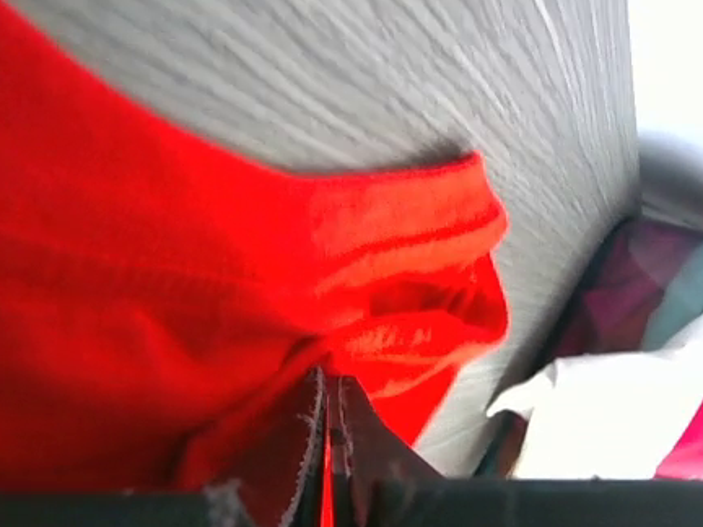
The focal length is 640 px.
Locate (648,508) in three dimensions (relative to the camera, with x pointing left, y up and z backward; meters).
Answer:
(-0.016, -0.013, -0.033)

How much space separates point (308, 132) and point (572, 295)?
0.392 meters

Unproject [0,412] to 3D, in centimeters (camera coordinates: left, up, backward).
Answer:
(4.4, -1.9, -7.8)

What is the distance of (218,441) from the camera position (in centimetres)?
11.2

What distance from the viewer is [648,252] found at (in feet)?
1.511

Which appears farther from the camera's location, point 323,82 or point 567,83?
point 567,83

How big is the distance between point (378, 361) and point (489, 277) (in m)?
0.066

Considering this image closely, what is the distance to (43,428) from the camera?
0.276ft

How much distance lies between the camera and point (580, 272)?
0.447 meters

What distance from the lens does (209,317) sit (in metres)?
0.104

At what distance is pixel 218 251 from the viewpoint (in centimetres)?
9.7

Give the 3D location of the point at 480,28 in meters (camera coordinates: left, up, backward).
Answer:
(-0.028, 0.051, -0.141)

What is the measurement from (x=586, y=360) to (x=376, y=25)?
332mm

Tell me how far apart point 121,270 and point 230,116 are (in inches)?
1.05

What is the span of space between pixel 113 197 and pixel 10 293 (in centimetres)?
1.7

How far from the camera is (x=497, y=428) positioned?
472mm

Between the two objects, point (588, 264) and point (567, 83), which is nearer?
point (567, 83)

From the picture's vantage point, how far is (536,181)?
237 mm

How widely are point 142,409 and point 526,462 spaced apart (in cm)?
37.2

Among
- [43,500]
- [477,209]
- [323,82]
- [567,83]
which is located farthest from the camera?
[567,83]

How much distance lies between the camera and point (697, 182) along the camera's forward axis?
1.455 feet

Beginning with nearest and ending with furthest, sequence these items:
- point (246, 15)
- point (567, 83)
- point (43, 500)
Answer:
point (43, 500)
point (246, 15)
point (567, 83)

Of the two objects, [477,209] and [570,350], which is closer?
[477,209]
